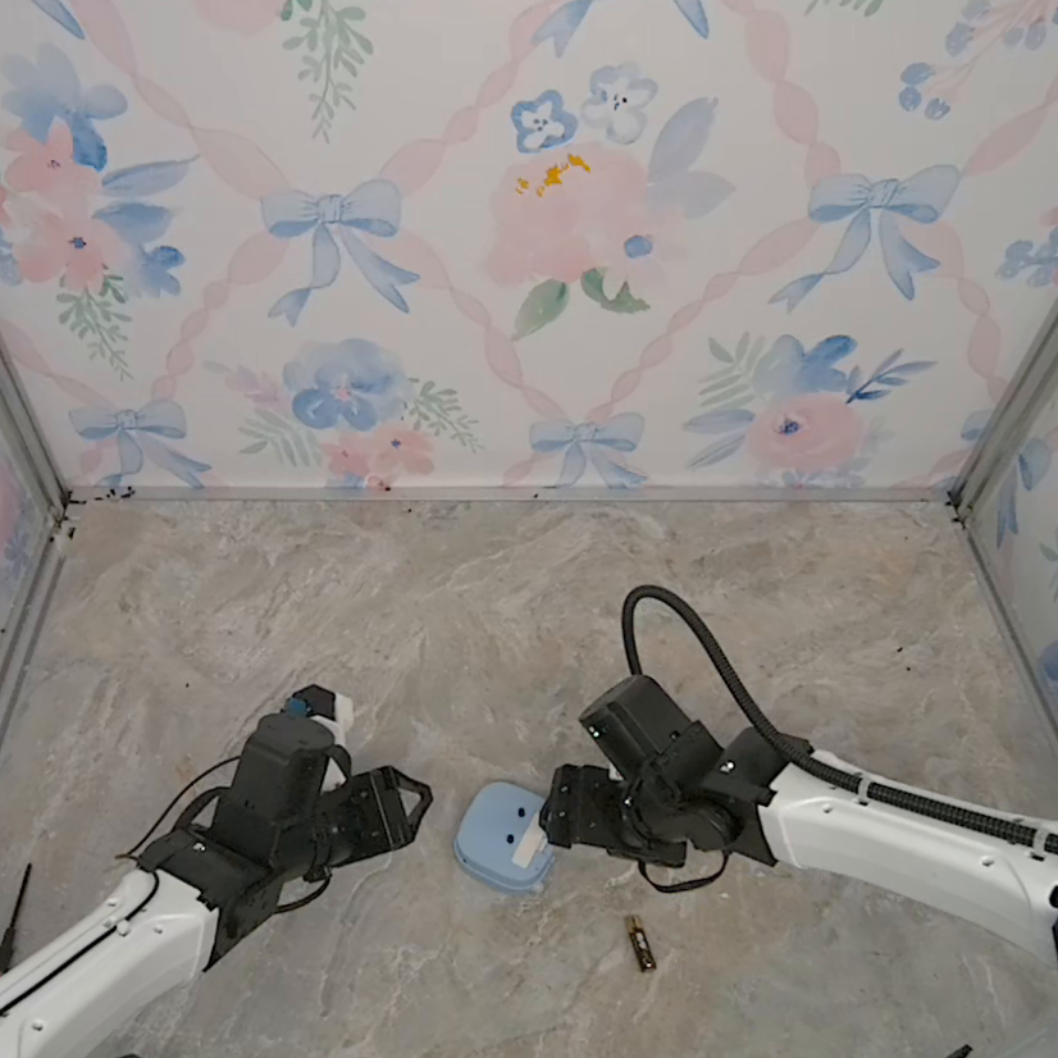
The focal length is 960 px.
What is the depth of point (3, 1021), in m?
0.470
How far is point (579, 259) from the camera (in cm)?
102.3
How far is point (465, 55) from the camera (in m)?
0.872
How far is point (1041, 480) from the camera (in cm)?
113.7
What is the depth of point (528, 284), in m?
1.050
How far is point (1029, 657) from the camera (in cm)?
113.8
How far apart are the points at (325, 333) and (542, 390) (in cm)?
26.7
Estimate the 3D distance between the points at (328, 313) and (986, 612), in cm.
83.7
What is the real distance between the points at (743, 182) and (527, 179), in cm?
21.9
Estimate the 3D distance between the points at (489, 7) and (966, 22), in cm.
42.2
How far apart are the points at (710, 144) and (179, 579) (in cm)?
75.1
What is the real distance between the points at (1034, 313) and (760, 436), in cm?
31.7
